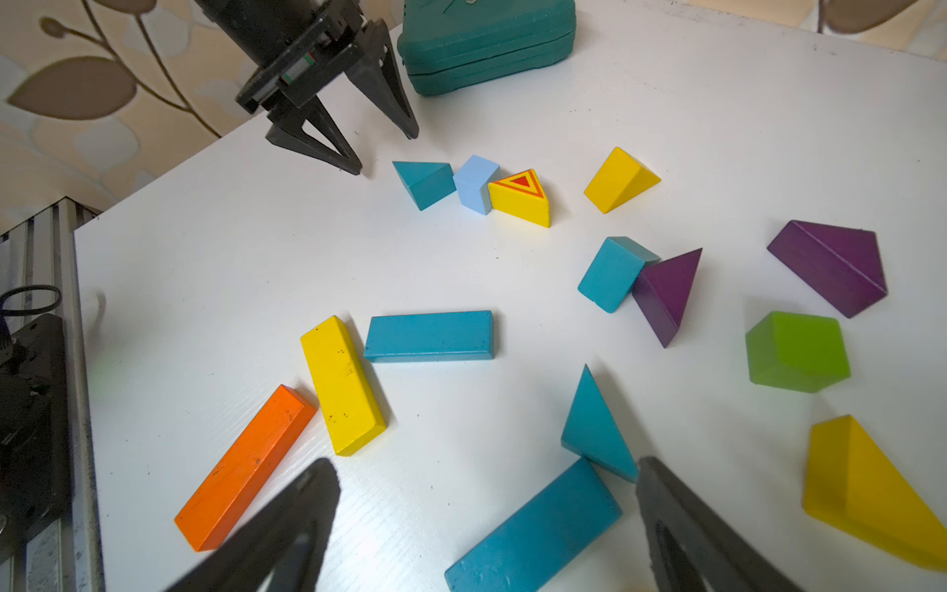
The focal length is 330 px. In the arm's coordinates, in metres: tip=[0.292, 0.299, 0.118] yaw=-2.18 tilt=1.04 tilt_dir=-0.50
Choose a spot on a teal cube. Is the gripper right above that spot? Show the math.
Teal cube: pixel (613, 274)
Where the gripper would land: (515, 497)
Offset right in the image ~ 0.072 m
Offset up in the image ~ 0.120 m
Image right, in the arm's axes = (cos(yaw), sin(yaw)) = (cos(-2.18), sin(-2.18)) = (-0.572, -0.820)
Image up, in the arm's axes = (-sin(yaw), cos(yaw)) = (0.820, -0.572)
Move = offset right * image right + offset up * image up = 0.072 * (-0.572, -0.820) + 0.120 * (0.820, -0.572) = (0.057, -0.128) m
Target = tip + move = (0.292, 0.299) + (0.057, -0.128) = (0.349, 0.171) m
Distance to move = sqrt(0.057**2 + (-0.128)**2) = 0.140 m
Lined up (within 0.02 m)? 0.140 >= 0.02, so no
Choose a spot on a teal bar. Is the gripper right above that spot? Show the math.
Teal bar: pixel (430, 335)
Where the gripper would land: (515, 497)
Offset right in the image ~ -0.054 m
Offset up in the image ~ 0.091 m
Image right, in the arm's axes = (cos(yaw), sin(yaw)) = (cos(-2.18), sin(-2.18)) = (-0.572, -0.820)
Image up, in the arm's axes = (-sin(yaw), cos(yaw)) = (0.820, -0.572)
Move = offset right * image right + offset up * image up = -0.054 * (-0.572, -0.820) + 0.091 * (0.820, -0.572) = (0.106, -0.008) m
Target = tip + move = (0.292, 0.299) + (0.106, -0.008) = (0.398, 0.291) m
Distance to move = sqrt(0.106**2 + (-0.008)**2) = 0.106 m
Lined up (within 0.02 m)? 0.106 >= 0.02, so no
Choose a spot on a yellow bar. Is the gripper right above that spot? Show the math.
Yellow bar: pixel (342, 384)
Where the gripper would land: (515, 497)
Offset right in the image ~ -0.115 m
Offset up in the image ~ 0.061 m
Image right, in the arm's axes = (cos(yaw), sin(yaw)) = (cos(-2.18), sin(-2.18)) = (-0.572, -0.820)
Image up, in the arm's axes = (-sin(yaw), cos(yaw)) = (0.820, -0.572)
Move = offset right * image right + offset up * image up = -0.115 * (-0.572, -0.820) + 0.061 * (0.820, -0.572) = (0.116, 0.059) m
Target = tip + move = (0.292, 0.299) + (0.116, 0.059) = (0.408, 0.358) m
Distance to move = sqrt(0.116**2 + 0.059**2) = 0.130 m
Lined up (within 0.02 m)? 0.130 >= 0.02, so no
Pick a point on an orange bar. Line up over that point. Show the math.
Orange bar: pixel (245, 466)
Where the gripper would land: (515, 497)
Offset right in the image ~ -0.173 m
Offset up in the image ~ 0.015 m
Image right, in the arm's axes = (cos(yaw), sin(yaw)) = (cos(-2.18), sin(-2.18)) = (-0.572, -0.820)
Image up, in the arm's axes = (-sin(yaw), cos(yaw)) = (0.820, -0.572)
Move = offset right * image right + offset up * image up = -0.173 * (-0.572, -0.820) + 0.015 * (0.820, -0.572) = (0.111, 0.133) m
Target = tip + move = (0.292, 0.299) + (0.111, 0.133) = (0.403, 0.432) m
Distance to move = sqrt(0.111**2 + 0.133**2) = 0.173 m
Lined up before moving (within 0.02 m)? 0.173 >= 0.02, so no
